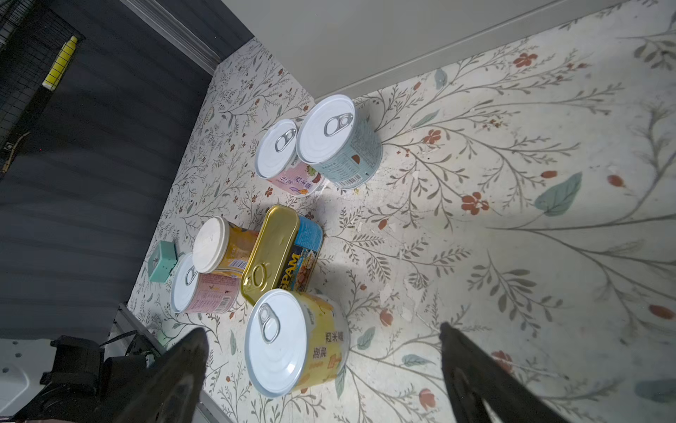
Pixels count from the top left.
In this image, how far are the gripper's fingertips from the yellow can, in metres?
Answer: 0.106 meters
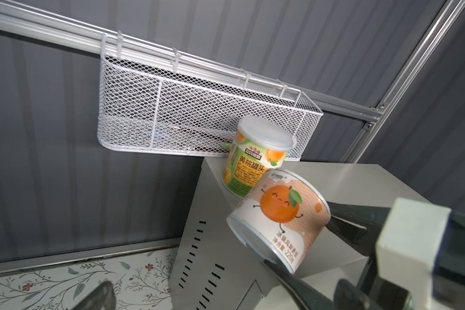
In this image, how far are the gripper's fingertips from the orange-label tin at (x=280, y=215), in metres?
Answer: 0.098 meters
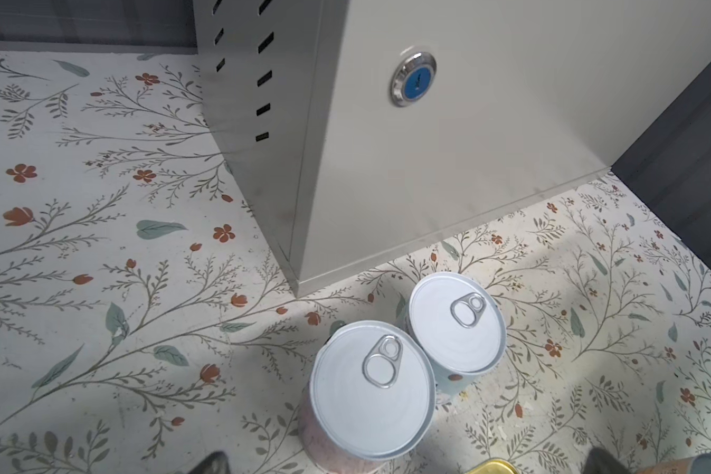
In this image, how far are the gripper's fingertips from the pink can, in metres?
Answer: 0.112 meters
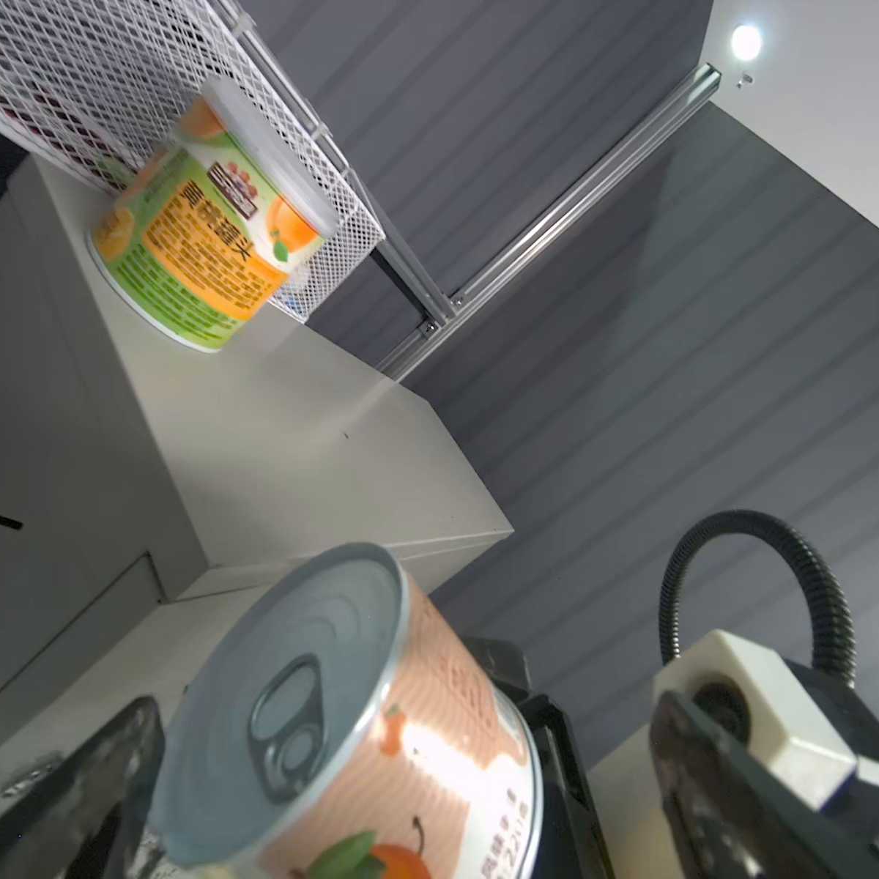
In this image, how far are the gripper's fingertips from the peach-labelled tin at (x=346, y=723), in metres?
Answer: 0.010 meters
